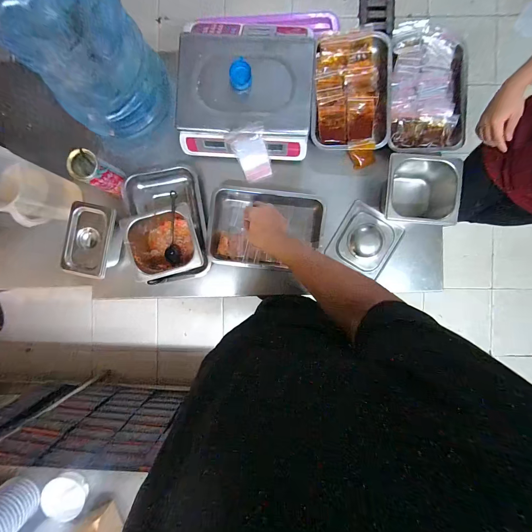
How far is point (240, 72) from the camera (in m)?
0.613
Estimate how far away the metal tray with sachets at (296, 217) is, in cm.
71.7
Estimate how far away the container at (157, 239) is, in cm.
69.1
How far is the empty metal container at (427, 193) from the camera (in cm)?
67.9
